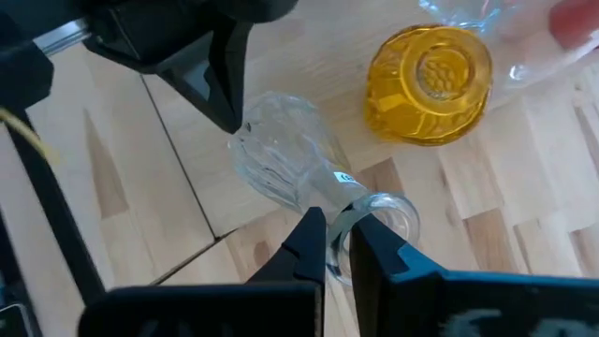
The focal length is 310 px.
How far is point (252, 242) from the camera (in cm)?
30.6
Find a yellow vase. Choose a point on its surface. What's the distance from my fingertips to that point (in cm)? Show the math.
Where the fingertips would meet: at (335, 220), depth ≈ 10.9 cm
Yellow vase: at (430, 84), depth ≈ 15.8 cm
Ahead = object depth − fingertip depth = 15.8 − 10.9 = 4.9 cm
Right of the fingertips ≈ 5.4 cm
Down from the fingertips ≈ -6.2 cm
Distance = √(ahead² + right² + down²) = √(4.9² + 5.4² + (-6.2)²) = 9.6 cm
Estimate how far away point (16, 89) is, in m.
0.081
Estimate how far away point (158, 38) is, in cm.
11.1
